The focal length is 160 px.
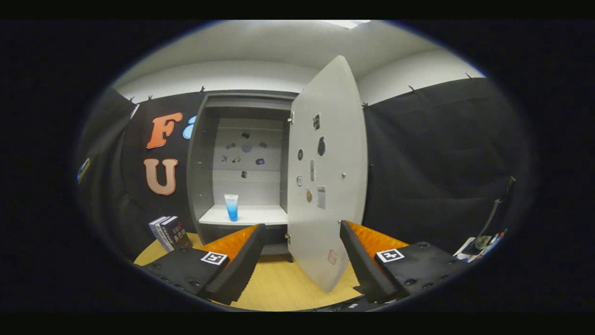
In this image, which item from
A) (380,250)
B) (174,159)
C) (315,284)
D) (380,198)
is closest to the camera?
(380,250)

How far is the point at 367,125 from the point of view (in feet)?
4.246

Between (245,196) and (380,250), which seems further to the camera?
(245,196)

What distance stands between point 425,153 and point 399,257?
1.145 metres

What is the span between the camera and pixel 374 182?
1170 mm

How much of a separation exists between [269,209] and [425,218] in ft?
3.417

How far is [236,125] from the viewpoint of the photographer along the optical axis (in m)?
0.833

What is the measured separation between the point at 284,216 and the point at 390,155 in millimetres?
968

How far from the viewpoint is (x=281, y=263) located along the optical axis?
657mm

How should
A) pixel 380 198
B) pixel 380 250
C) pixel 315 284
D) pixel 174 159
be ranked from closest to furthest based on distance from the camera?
1. pixel 380 250
2. pixel 315 284
3. pixel 174 159
4. pixel 380 198

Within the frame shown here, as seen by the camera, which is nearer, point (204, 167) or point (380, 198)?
point (204, 167)

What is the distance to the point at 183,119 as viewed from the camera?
2.611ft

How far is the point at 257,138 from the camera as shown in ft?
2.854

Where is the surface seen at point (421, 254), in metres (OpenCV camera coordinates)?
(0.077, 0.062, 0.059)

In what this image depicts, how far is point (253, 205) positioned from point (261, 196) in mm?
77

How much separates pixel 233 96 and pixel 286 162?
468mm

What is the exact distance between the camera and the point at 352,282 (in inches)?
18.72

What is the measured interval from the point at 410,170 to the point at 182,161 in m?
1.550

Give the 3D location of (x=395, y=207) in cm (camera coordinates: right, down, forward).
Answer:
(73.8, 34.0, 97.8)

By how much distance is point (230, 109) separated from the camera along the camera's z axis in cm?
66.7

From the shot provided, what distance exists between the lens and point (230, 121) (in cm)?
82.2

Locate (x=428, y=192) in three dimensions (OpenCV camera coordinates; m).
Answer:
(0.888, 0.187, 0.774)

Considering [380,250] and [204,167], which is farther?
[204,167]
